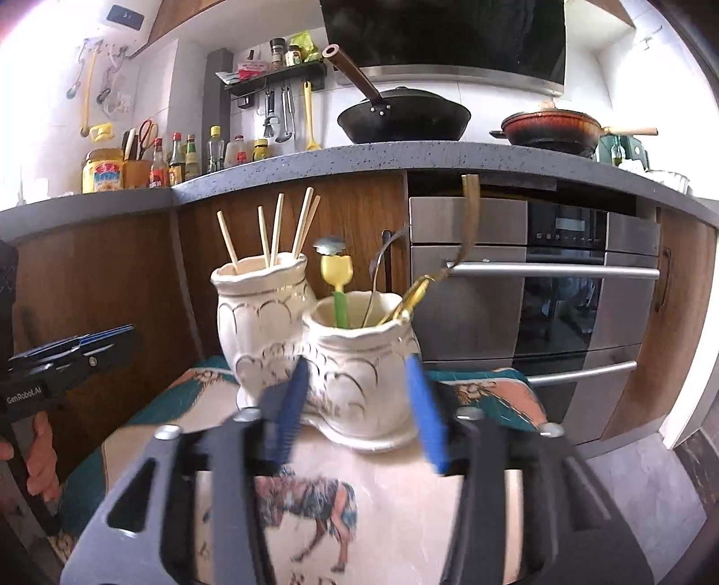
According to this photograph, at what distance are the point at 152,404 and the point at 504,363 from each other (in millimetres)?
573

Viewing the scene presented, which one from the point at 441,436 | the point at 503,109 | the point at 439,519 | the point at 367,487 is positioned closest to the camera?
the point at 441,436

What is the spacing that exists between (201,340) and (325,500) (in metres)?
0.53

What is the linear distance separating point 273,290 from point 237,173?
1.070 feet

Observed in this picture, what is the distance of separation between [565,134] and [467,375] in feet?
2.13

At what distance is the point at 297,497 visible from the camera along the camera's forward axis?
0.531 feet

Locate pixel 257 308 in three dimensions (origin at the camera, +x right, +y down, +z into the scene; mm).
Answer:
(-71, 9, 190)

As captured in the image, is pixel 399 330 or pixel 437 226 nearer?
pixel 399 330

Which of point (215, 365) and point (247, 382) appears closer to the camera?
point (247, 382)

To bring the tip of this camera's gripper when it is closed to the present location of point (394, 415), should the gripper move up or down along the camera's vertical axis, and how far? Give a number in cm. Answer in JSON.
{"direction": "down", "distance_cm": 5.3}

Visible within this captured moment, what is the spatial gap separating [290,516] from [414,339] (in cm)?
16.1

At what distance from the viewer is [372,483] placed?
17.2 centimetres

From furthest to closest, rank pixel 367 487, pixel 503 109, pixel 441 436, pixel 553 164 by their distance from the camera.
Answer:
pixel 503 109 → pixel 553 164 → pixel 367 487 → pixel 441 436

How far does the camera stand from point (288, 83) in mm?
805

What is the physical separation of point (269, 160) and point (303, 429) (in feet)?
1.27

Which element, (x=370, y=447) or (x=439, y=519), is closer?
(x=439, y=519)

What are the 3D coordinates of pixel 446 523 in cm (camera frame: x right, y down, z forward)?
(6.0, 15.1, 12.9)

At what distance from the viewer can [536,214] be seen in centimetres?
37.1

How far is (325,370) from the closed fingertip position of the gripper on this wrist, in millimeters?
54

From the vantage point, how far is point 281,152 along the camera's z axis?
92.3 cm

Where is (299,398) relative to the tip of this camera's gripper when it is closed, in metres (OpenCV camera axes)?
(-0.022, 0.002, -0.031)

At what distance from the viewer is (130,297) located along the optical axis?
37.9 cm

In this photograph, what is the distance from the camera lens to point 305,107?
0.85 meters

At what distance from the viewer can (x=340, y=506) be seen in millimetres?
154

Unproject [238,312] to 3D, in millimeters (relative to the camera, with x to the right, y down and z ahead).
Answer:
(-86, 13, 191)

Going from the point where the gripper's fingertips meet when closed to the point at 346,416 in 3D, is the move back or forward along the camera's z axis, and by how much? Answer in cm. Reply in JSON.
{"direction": "forward", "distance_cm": 5.4}

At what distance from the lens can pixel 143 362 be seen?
1.301 feet
